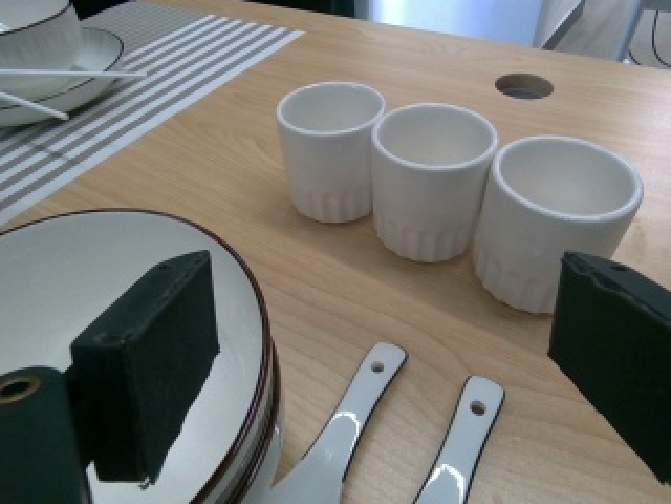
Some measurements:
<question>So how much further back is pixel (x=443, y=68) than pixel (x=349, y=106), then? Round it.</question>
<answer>About 6 inches</answer>
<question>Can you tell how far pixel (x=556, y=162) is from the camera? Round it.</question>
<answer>About 9 inches</answer>
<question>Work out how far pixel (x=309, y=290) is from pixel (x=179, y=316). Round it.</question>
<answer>About 7 inches</answer>
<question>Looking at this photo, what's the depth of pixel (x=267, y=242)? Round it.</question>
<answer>About 11 inches</answer>
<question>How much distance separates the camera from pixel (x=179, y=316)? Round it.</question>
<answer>About 3 inches</answer>
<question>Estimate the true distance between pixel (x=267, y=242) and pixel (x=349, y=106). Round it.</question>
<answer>About 4 inches</answer>
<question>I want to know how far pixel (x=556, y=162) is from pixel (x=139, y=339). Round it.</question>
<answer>About 9 inches</answer>
